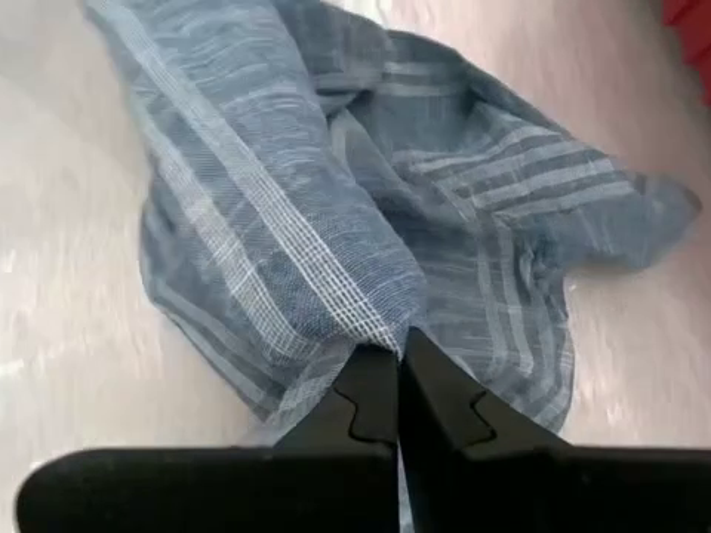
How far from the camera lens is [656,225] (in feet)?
0.998

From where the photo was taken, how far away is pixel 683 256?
341 millimetres

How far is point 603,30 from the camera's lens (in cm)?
37.2

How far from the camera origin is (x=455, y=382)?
3.01 inches

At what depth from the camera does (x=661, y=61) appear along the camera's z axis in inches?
14.22

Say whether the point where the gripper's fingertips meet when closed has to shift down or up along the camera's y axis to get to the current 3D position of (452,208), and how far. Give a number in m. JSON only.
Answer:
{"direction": "up", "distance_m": 0.055}

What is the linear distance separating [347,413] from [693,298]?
1.179ft

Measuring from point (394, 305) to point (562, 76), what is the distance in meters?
0.336

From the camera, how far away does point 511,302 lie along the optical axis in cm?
29.8

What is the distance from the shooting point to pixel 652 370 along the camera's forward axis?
1.073 ft

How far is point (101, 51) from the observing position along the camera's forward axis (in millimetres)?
370

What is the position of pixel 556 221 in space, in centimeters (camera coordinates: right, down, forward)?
(12.2, -2.7, 29.4)

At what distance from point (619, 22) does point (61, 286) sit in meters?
0.462

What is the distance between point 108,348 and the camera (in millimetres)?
325

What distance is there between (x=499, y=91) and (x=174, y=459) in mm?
320

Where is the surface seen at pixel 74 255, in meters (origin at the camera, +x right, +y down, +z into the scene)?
(-0.201, -0.008, 0.337)

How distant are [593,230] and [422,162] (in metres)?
0.112

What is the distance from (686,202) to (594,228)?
7.8cm

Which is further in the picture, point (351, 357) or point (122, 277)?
point (122, 277)

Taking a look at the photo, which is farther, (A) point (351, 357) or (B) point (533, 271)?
(B) point (533, 271)

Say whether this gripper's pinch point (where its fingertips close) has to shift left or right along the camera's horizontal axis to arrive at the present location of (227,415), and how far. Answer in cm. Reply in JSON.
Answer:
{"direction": "left", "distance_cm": 9.4}

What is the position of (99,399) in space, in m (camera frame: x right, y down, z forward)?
(-0.173, 0.090, 0.319)

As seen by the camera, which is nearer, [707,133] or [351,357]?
[351,357]

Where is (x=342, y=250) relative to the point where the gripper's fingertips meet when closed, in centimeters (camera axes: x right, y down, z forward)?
(-1.1, -2.3, 1.0)

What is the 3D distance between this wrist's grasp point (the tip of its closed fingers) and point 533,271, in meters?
0.217
